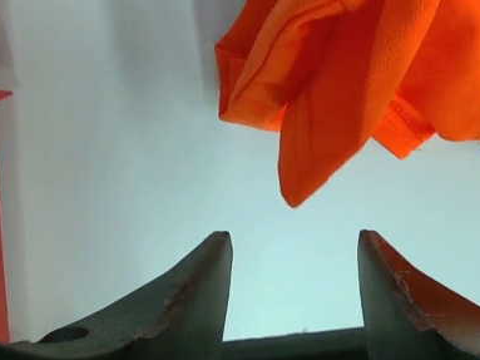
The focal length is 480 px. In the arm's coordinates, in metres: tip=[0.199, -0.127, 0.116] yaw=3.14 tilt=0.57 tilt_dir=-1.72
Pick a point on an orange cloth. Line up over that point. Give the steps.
Orange cloth: pixel (395, 30)
Where the gripper would land: (276, 155)
Gap right in the picture ≈ 0.030 m
Gap up in the picture ≈ 0.062 m
Picture right, in the arm's axes = (cos(yaw), sin(yaw)) = (cos(3.14), sin(3.14)) = (-1.000, 0.002)
Picture up, in the arm's axes = (-sin(yaw), cos(yaw)) = (-0.002, -1.000)
Move = gap right × picture right + gap up × picture up = 0.030 × (-1.000, 0.002) + 0.062 × (-0.002, -1.000) = (-0.030, -0.062) m
Target = tip + move = (0.199, -0.127) + (-0.030, -0.062) = (0.169, -0.189) m
Distance to move = √((-0.030)² + (-0.062)²) = 0.069 m
Lined up before moving (within 0.02 m)? 0.069 ≥ 0.02, so no
